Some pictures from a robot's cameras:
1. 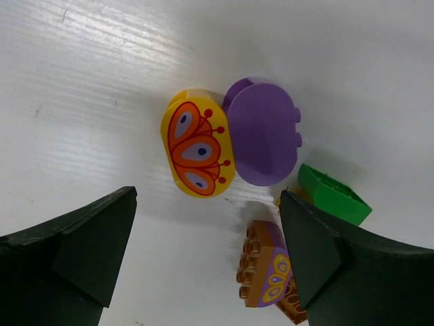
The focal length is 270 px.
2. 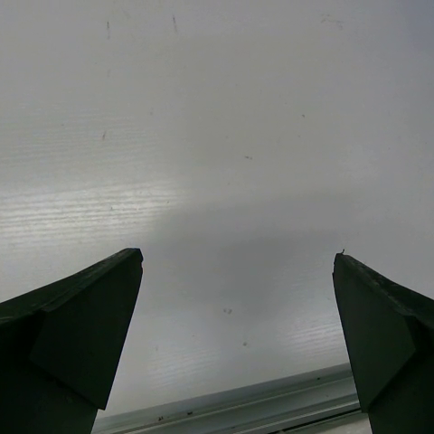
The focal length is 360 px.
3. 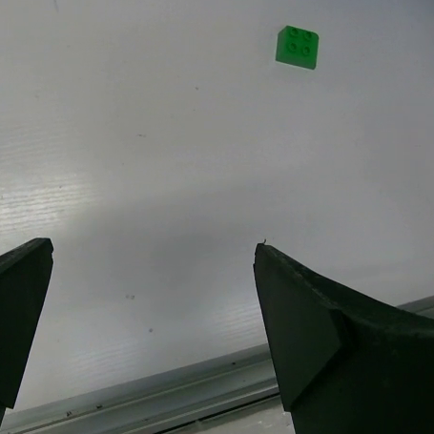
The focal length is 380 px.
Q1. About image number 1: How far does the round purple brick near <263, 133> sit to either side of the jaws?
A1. Right by 0.033 m

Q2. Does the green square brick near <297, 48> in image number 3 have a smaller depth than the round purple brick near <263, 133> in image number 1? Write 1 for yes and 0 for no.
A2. 0

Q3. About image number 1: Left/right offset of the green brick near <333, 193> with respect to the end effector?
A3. Right by 0.084 m

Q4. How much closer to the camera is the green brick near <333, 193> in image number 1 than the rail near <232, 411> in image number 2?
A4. 0.194 m

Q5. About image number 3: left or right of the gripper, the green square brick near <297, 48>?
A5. Right

